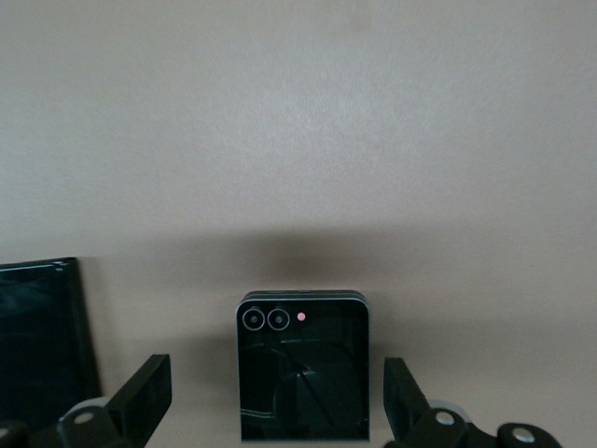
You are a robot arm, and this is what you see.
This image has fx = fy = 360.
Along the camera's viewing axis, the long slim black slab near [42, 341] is 196 millimeters out.
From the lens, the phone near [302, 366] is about 180 millimeters away.
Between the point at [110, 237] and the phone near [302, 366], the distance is 126 millimeters.
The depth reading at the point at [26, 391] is 200 millimeters.
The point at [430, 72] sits 186 millimeters from the camera.
